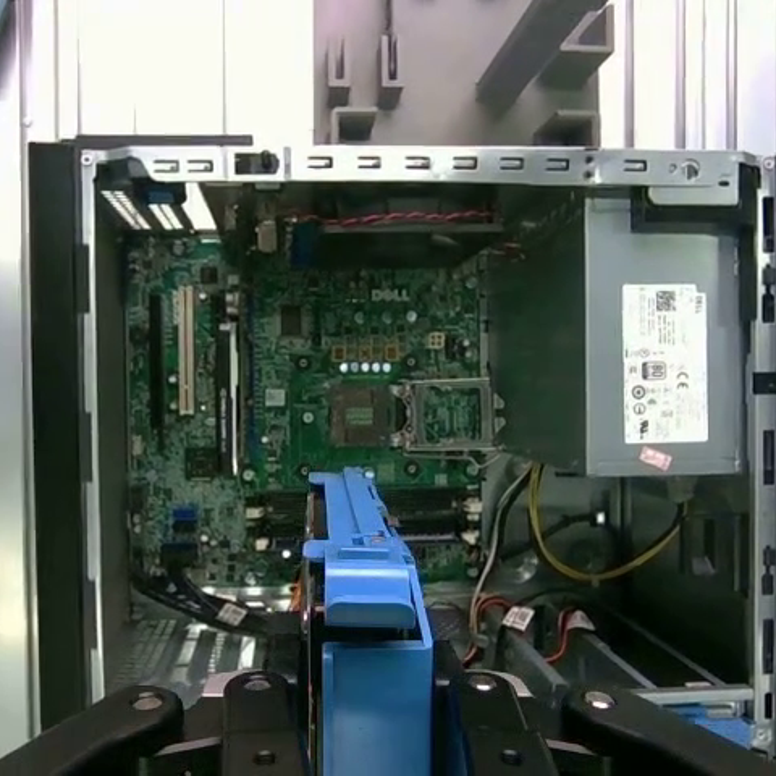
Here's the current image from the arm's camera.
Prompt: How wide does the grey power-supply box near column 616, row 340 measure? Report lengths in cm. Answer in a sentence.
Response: From the image, the width of the grey power-supply box near column 616, row 340 is estimated at 15.1 centimetres.

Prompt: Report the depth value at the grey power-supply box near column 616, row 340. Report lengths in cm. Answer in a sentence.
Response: The camera sees the grey power-supply box near column 616, row 340 at a depth of 31.2 centimetres.

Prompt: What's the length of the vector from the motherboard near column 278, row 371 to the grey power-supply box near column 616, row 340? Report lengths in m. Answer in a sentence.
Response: The vector from the motherboard near column 278, row 371 to the grey power-supply box near column 616, row 340 has a length of 0.218 metres.

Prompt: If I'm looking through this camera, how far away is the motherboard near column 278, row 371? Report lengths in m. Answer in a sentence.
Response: The camera is separated from the motherboard near column 278, row 371 by 0.444 metres.

